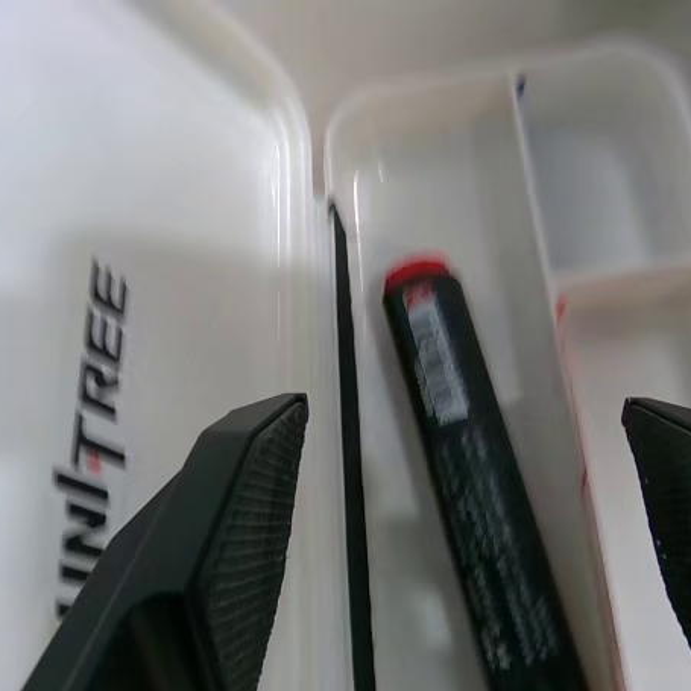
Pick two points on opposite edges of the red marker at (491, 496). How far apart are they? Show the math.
Actual size ≈ 1.7 cm
Edges: (439, 512), (524, 487)
Size in pixels = √((524 - 439)² + (512 - 487)²) = 89 px
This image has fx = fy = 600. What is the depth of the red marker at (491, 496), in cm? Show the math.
Distance = focal length · actual size / size in pixels = 600 · 1.7 / 89 = 11.5 cm
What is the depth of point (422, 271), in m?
0.131
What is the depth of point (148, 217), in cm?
10.8
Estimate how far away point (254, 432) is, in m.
0.087
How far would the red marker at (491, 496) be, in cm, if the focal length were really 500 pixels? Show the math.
Distance = focal length · actual size / size in pixels = 500 · 1.7 / 89 = 9.6 cm
